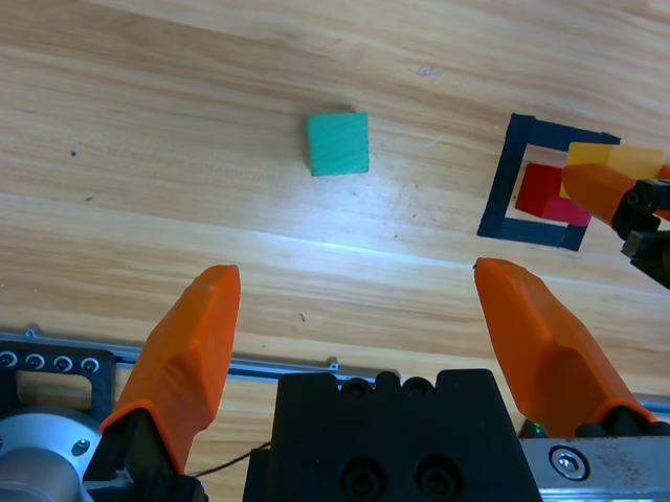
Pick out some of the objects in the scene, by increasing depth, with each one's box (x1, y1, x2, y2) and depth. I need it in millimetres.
- green cube: [307, 113, 370, 176], 280 mm
- red cube: [515, 163, 590, 226], 323 mm

